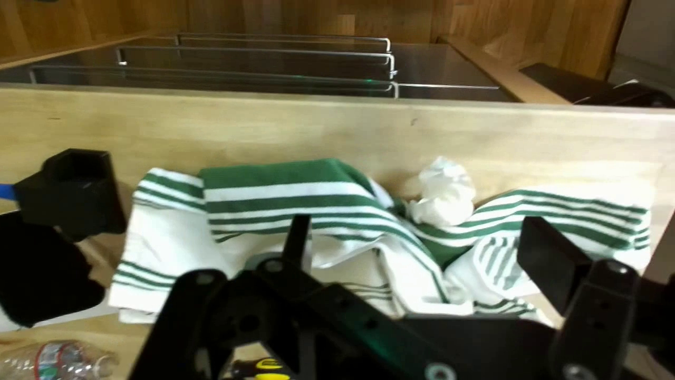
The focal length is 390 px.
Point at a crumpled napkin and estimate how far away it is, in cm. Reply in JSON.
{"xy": [444, 193], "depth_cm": 37.1}
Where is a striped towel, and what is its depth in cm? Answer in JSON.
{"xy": [295, 203], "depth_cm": 36.6}
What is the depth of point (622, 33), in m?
1.082
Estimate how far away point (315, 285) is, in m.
0.104
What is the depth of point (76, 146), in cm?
42.0
